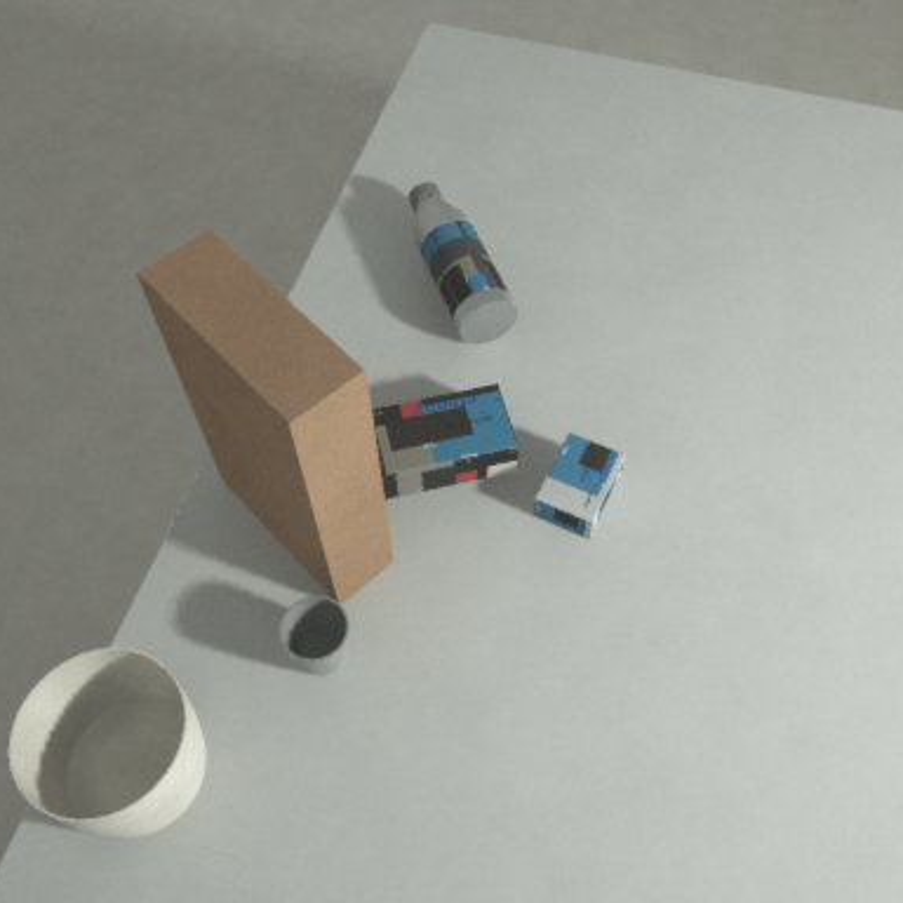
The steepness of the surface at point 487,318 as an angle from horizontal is 89°.
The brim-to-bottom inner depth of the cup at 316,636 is 44 mm.
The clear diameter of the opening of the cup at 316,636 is 45 mm.
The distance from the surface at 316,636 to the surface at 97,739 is 163 mm.
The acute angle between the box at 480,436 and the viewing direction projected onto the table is 78°.
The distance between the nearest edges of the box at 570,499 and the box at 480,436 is 28 mm.
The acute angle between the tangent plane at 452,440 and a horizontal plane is 0°.
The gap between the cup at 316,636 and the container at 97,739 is 69 mm.
